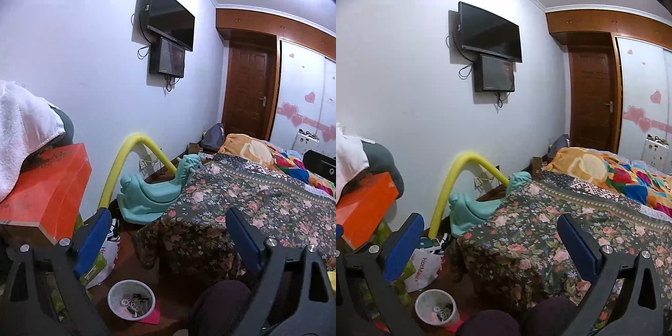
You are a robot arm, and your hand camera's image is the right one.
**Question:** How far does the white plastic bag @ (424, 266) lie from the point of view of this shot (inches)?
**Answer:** About 26.0 in from the camera.

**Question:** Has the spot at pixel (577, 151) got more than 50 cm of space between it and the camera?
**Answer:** Yes

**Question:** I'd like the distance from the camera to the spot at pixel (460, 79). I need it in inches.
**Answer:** Around 37.2 in.

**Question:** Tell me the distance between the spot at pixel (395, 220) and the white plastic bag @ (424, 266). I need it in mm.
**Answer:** About 352 mm apart.

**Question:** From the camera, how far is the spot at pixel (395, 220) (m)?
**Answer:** It's 0.796 m away.

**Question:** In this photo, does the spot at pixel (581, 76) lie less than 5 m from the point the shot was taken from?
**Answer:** Yes

